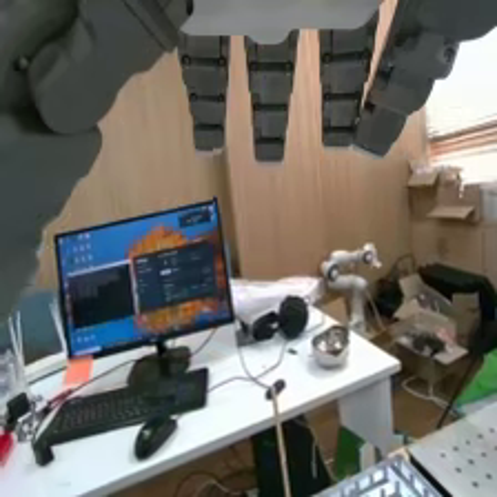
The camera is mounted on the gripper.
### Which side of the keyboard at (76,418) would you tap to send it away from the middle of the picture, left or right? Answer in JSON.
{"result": "right"}

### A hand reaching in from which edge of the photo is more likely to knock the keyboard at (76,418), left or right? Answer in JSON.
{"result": "left"}

